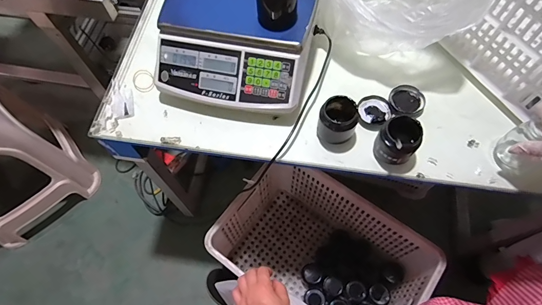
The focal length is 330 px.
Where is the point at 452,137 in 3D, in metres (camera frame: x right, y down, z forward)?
(0.331, -0.027, 0.615)

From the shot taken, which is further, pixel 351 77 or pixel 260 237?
pixel 260 237

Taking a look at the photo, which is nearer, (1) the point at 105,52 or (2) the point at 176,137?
(2) the point at 176,137

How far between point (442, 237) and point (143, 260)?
1045 mm

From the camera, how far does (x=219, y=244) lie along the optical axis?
1.112 meters

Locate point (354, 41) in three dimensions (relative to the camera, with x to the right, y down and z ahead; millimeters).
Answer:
(162, -214, 656)

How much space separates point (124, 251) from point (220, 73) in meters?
0.841

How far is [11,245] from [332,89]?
1246 millimetres

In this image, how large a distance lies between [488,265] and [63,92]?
1.942m

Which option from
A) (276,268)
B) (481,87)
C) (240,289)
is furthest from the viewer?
(276,268)

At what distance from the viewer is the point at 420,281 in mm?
879

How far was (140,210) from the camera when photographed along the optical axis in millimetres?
1222

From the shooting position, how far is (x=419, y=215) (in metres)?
1.188

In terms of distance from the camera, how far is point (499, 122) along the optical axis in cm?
62.8

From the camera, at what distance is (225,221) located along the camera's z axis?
894 millimetres

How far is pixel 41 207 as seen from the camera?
1.166 m

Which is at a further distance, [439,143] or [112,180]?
[112,180]

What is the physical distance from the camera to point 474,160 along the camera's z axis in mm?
598

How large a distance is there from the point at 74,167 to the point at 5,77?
2.421 feet

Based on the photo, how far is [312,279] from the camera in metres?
1.016

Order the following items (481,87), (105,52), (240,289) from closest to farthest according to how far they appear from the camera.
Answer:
(240,289) < (481,87) < (105,52)

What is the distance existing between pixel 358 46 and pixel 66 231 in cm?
114.4

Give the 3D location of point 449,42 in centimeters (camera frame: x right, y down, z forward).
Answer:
(37.1, -22.7, 70.7)
